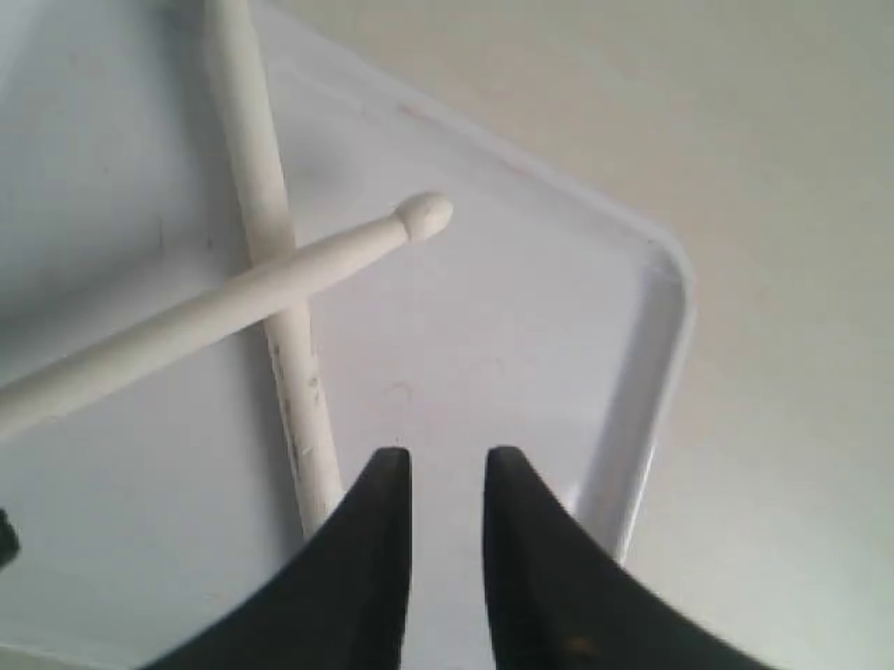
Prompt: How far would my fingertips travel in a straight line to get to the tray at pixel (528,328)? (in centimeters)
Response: 13.8 centimeters.

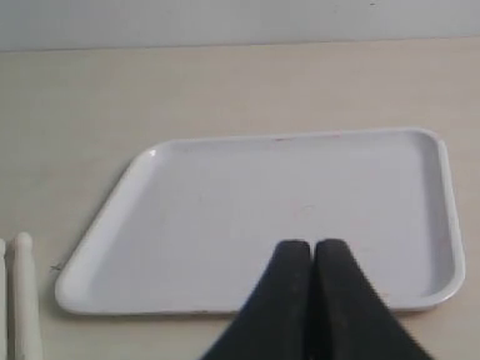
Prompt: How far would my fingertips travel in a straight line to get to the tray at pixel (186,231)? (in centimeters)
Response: 34.1 centimeters.

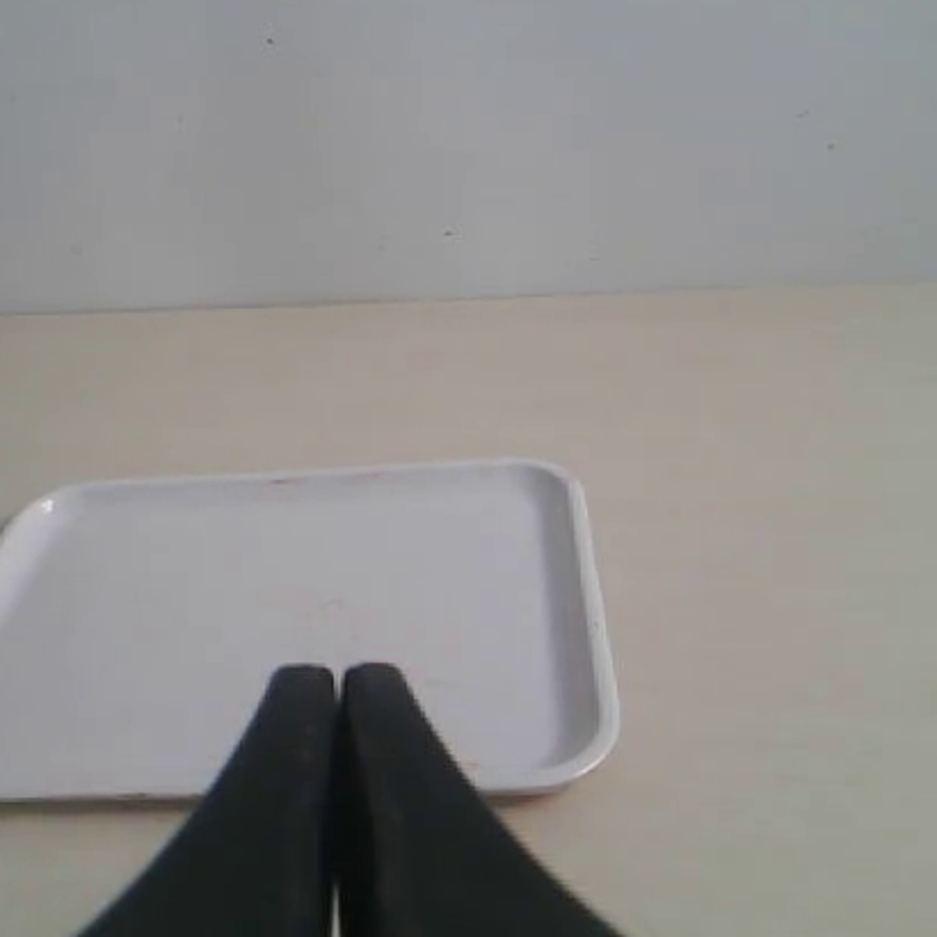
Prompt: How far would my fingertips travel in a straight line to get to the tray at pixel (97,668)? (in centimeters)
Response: 33.5 centimeters.

